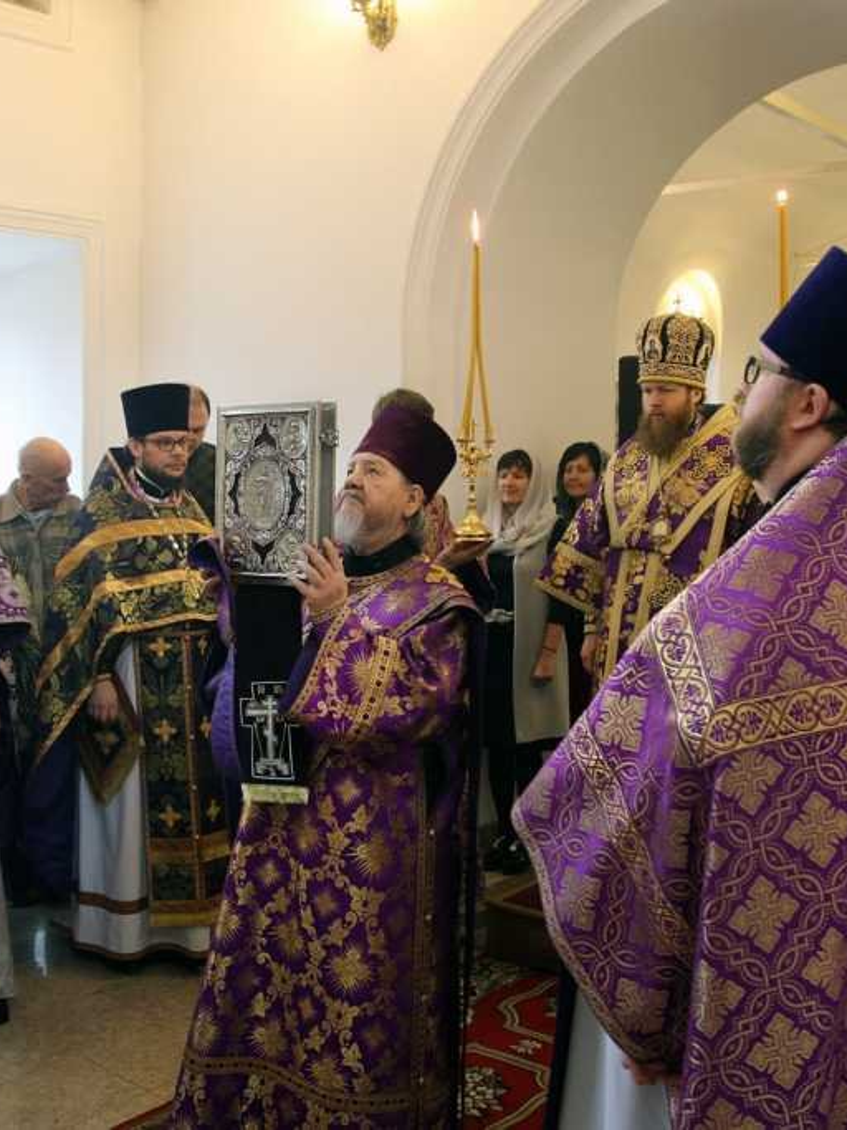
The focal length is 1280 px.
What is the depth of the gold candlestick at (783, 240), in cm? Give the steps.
Opposite edges: (781, 188), (783, 303)
True size ≈ 26.2 cm
Apparent size = sqrt((783 - 781)^2 + (303 - 188)^2) = 115 px
Distance from the camera = focal length * true size / apparent size = 1280 * 26.2 / 115 = 291.6 cm
